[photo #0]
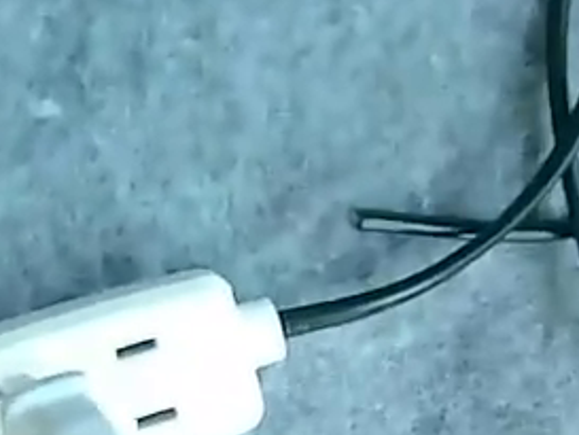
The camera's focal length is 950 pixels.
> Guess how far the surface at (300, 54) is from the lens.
~139 millimeters
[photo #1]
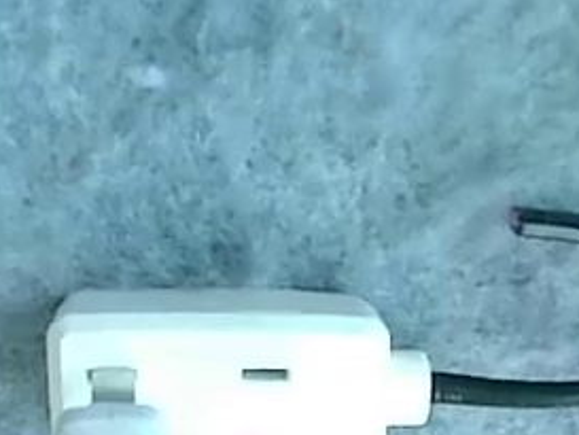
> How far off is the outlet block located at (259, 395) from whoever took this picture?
~125 millimeters
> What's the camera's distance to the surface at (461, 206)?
~124 millimeters
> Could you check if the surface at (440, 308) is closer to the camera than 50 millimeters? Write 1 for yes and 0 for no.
0
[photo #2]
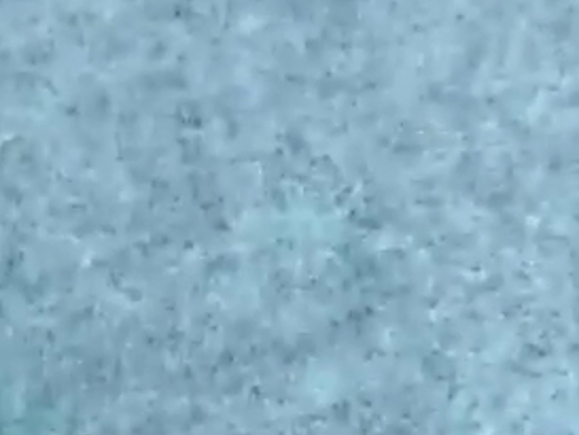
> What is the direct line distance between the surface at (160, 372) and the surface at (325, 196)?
~37 millimeters
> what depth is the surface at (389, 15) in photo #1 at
~114 millimeters
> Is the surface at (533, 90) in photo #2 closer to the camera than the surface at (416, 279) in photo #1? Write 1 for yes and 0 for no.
0
